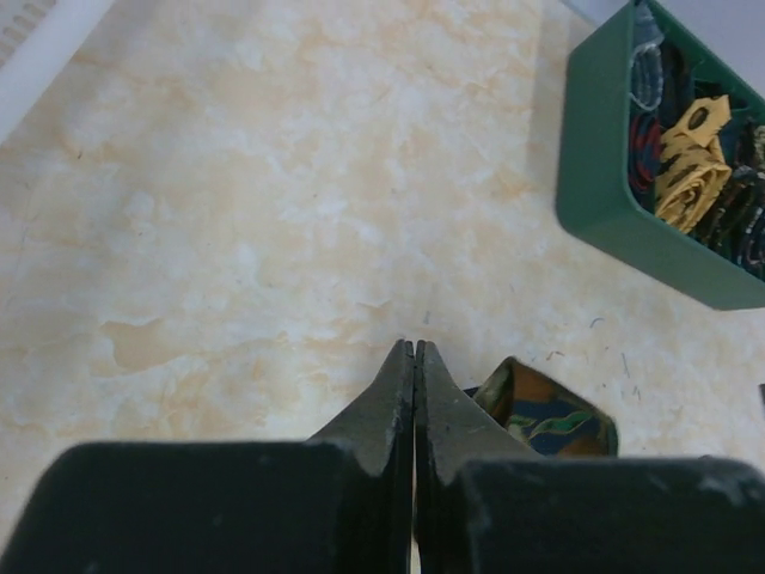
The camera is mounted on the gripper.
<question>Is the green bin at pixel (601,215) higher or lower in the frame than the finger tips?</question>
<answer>higher</answer>
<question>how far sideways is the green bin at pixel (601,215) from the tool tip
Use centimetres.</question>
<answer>right by 15.8 centimetres</answer>
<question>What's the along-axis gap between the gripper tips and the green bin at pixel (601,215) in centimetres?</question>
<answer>24.7 centimetres</answer>
